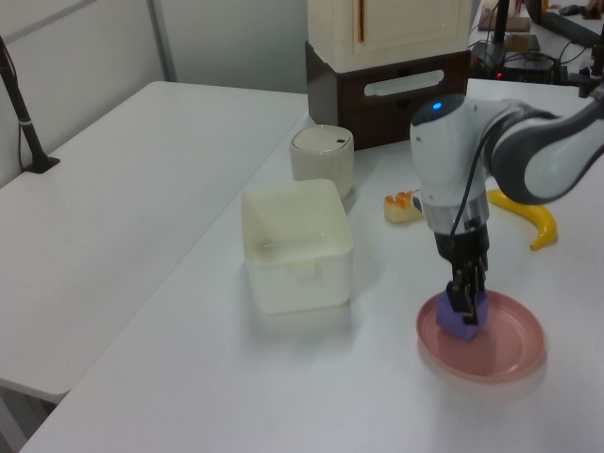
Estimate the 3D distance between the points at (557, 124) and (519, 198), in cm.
9.5
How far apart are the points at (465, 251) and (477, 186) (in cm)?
9.9
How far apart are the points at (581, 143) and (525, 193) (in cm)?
8.2
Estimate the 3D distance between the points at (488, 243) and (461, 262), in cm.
4.9
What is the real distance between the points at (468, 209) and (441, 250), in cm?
8.9
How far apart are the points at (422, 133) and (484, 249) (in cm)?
20.5
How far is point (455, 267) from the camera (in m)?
0.833
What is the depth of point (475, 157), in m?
0.747
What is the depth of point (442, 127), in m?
0.719
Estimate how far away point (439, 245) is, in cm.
83.6
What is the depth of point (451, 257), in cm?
82.6
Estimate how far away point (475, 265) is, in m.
0.866
